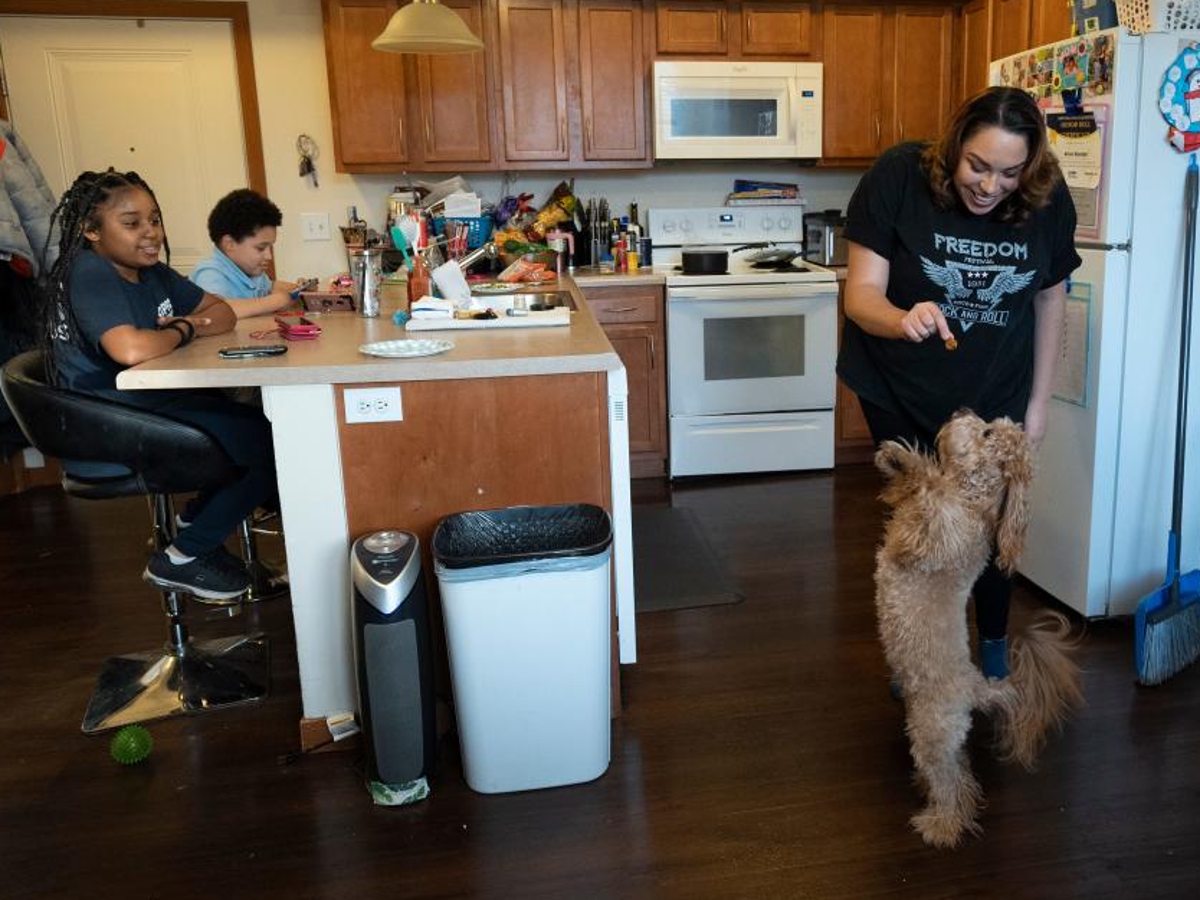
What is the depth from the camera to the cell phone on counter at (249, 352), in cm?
213.9
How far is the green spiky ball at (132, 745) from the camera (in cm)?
215.6
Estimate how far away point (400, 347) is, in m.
2.104
